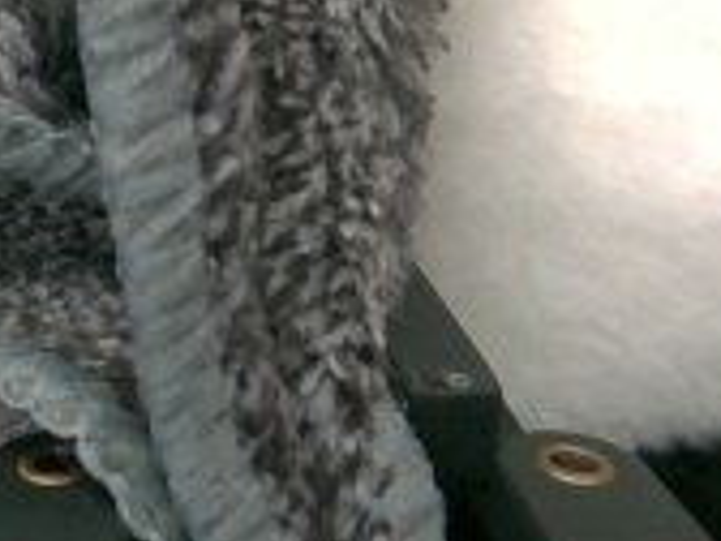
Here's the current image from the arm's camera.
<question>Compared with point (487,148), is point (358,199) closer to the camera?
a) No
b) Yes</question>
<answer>b</answer>
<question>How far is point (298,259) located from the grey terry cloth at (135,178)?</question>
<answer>0.6 inches.</answer>
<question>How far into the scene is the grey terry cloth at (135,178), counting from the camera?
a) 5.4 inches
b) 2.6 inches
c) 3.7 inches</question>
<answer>b</answer>
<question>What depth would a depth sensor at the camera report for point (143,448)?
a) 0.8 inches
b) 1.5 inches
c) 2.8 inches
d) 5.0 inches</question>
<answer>c</answer>
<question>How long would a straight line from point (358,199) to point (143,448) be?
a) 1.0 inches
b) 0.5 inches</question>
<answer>a</answer>
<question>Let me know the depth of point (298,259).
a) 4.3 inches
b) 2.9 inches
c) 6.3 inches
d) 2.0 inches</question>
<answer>b</answer>
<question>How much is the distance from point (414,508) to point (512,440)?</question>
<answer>0.4 inches.</answer>
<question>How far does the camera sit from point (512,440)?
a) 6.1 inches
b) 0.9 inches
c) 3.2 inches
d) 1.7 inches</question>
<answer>c</answer>
